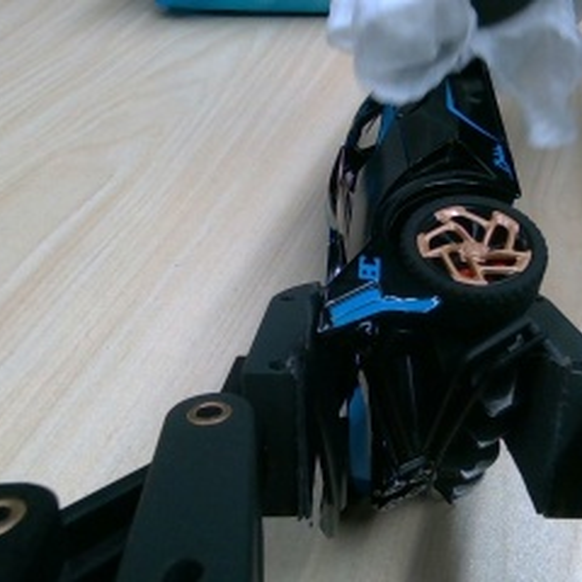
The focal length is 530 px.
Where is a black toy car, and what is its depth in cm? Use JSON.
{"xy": [435, 253], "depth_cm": 6.9}
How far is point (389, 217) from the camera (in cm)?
7.7
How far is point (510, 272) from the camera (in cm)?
6.7
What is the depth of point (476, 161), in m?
0.08
